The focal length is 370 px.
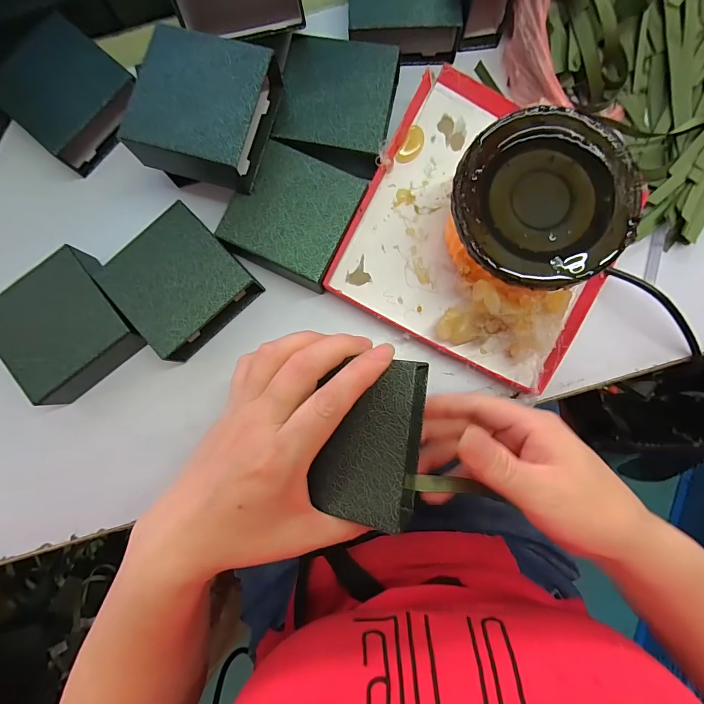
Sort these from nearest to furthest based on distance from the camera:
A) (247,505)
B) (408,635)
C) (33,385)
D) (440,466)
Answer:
(247,505) → (408,635) → (440,466) → (33,385)

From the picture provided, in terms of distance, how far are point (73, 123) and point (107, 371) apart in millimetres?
204

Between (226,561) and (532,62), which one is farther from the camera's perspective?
(532,62)

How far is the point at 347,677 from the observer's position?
0.20 metres

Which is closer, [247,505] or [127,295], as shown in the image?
[247,505]

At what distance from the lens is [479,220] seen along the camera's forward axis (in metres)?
0.24

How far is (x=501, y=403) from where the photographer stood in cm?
23.3

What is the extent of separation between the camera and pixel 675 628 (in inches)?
8.71

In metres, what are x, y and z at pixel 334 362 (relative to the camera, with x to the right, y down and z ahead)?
(-0.010, 0.006, 0.209)

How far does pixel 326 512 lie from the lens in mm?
214

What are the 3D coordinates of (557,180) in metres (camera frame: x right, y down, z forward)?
(0.136, -0.113, 0.248)

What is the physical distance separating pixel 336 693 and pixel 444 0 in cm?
47.8

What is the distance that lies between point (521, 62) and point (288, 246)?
9.74 inches

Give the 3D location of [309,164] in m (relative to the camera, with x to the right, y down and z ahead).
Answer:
(-0.034, -0.148, 0.296)

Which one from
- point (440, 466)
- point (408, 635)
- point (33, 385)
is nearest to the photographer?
point (408, 635)

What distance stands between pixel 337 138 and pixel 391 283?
12.1cm

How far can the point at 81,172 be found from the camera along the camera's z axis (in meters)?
0.34

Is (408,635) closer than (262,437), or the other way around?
(262,437)

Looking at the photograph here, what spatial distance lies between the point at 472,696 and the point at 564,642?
0.06 metres

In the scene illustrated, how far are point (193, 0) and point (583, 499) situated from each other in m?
0.47

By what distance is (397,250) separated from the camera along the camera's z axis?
31.5 centimetres

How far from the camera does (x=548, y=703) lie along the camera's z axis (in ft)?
0.58

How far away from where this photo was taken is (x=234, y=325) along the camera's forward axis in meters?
0.32
